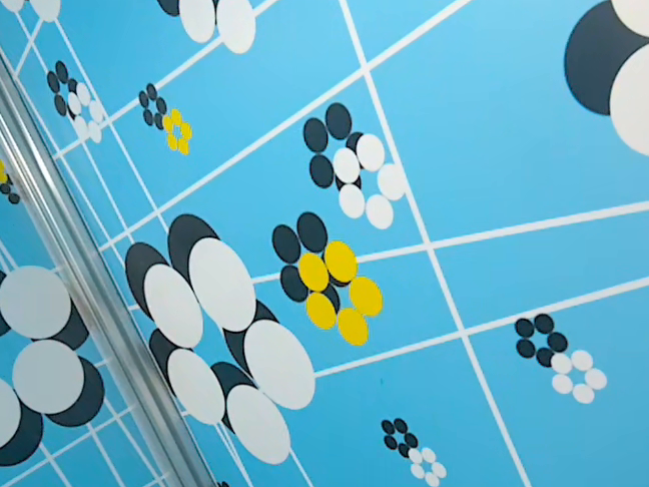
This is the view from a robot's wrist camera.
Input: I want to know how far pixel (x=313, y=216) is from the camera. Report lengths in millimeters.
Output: ~561 millimeters
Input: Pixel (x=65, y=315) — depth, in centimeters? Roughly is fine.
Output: ~77 centimeters
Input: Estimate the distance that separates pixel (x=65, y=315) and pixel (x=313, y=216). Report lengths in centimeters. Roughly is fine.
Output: ~37 centimeters
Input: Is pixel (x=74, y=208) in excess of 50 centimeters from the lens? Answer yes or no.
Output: yes
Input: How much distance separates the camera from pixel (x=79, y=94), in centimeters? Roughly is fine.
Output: ~72 centimeters
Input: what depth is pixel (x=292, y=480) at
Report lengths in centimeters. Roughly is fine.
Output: ~70 centimeters
